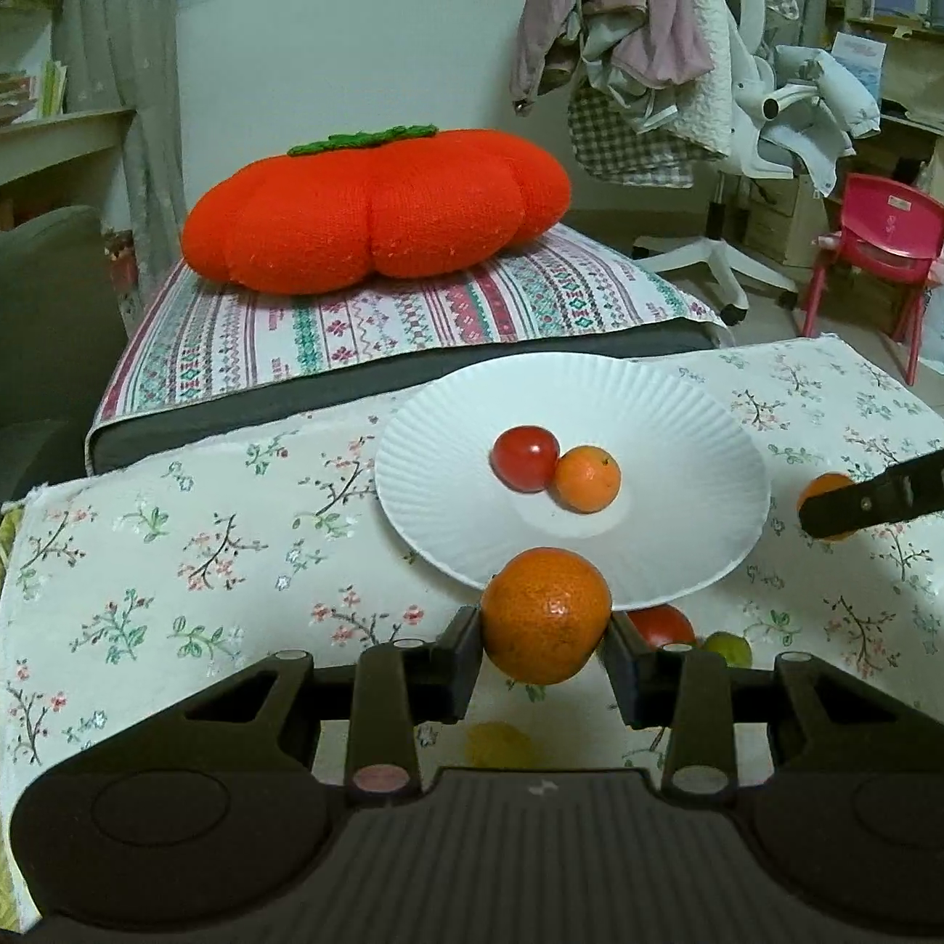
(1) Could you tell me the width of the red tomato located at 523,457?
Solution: roughly 3.5 centimetres
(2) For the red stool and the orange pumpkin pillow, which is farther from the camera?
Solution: the red stool
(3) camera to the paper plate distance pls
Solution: roughly 28.5 centimetres
